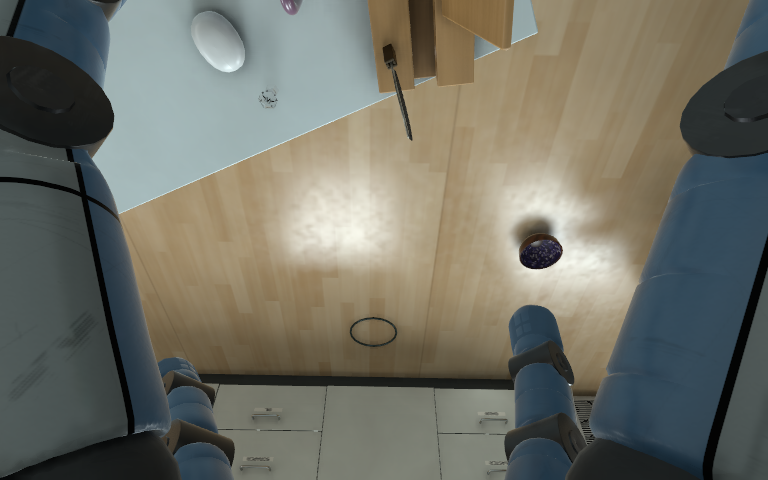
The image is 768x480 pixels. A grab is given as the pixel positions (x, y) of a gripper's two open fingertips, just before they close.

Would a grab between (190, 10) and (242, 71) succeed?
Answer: Yes

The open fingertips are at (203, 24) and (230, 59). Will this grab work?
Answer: No

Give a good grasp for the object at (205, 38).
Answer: [[196, 51], [247, 26]]

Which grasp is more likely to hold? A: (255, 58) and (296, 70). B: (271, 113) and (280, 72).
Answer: B

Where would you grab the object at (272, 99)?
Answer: [[254, 83], [288, 100]]

